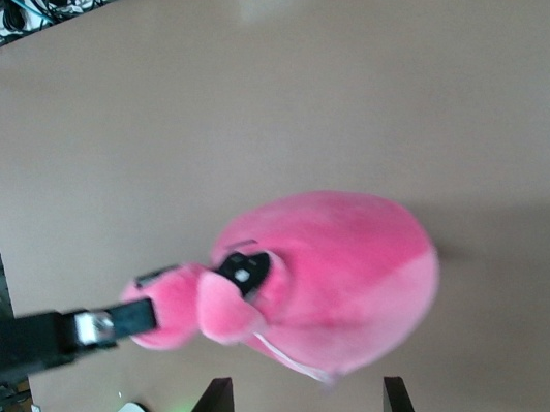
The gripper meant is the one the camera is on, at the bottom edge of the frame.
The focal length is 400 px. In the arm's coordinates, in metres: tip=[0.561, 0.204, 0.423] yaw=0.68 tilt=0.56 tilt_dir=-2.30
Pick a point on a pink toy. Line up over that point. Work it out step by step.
Pink toy: at (321, 280)
Going straight down, the gripper lands at: (494, 236)
Gap right in the image ~ -0.085 m
Gap up in the image ~ 0.000 m
Image right, in the arm's axes = (cos(yaw), sin(yaw)) = (cos(0.68), sin(0.68)) = (0.778, 0.629)
Image up, in the arm's axes = (-sin(yaw), cos(yaw)) = (-0.629, 0.778)
Move = gap right * image right + gap up * image up = -0.085 * (0.778, 0.629) + 0.000 * (-0.629, 0.778) = (-0.066, -0.053) m
New position = tip + move = (0.561, 0.204) + (-0.066, -0.053) = (0.495, 0.151) m
Length of the move = sqrt((-0.066)**2 + (-0.053)**2) = 0.085 m
Lined up before the move (within 0.02 m)? 0.085 >= 0.02, so no
